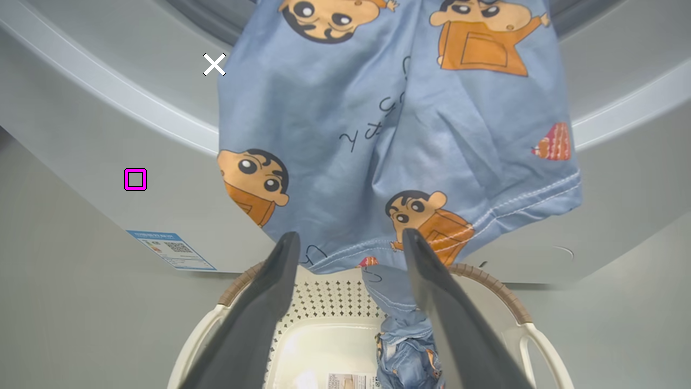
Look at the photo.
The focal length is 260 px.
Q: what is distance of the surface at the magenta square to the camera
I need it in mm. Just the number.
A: 225
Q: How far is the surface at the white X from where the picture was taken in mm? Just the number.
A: 165
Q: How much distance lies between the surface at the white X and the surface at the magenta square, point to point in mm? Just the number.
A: 134
